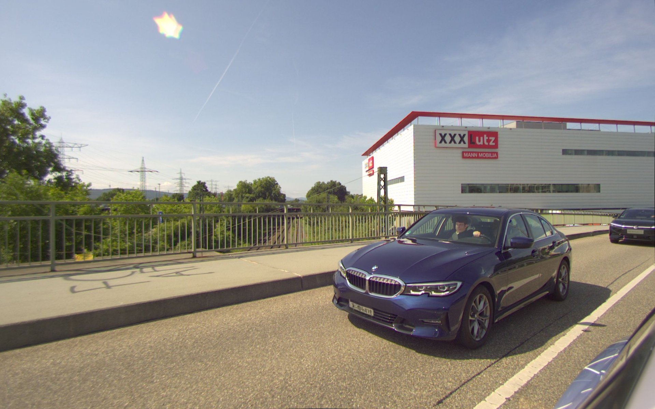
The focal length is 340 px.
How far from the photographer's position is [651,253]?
35.8 ft

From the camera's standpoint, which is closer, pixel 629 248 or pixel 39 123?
pixel 629 248

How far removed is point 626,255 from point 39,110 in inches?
1683

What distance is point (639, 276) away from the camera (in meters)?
7.02

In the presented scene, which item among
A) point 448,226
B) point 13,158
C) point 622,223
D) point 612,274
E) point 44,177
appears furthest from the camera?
point 44,177

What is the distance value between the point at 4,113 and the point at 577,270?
4214 cm

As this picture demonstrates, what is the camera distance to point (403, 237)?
4.93m

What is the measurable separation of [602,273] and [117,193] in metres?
65.6

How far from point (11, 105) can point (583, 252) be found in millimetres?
47730

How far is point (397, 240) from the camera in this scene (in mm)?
4567

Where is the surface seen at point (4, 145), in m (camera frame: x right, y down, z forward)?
(-28.55, -4.74, 30.39)

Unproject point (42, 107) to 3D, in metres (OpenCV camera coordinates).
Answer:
(-26.32, -8.45, 31.78)

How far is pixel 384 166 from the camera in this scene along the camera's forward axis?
1507cm

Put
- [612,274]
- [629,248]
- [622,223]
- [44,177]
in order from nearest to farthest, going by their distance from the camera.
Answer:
[612,274], [629,248], [622,223], [44,177]

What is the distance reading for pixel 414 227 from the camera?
5.48 metres

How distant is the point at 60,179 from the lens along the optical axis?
1437 inches

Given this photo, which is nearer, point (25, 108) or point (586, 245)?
point (586, 245)

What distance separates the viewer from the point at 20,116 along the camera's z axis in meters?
30.5

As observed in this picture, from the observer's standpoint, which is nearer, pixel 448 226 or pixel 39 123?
pixel 448 226

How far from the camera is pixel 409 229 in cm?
554

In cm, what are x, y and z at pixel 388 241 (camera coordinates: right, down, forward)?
(93, 56, 484)

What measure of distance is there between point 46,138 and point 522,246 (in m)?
47.2

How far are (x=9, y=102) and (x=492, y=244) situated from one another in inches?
1584
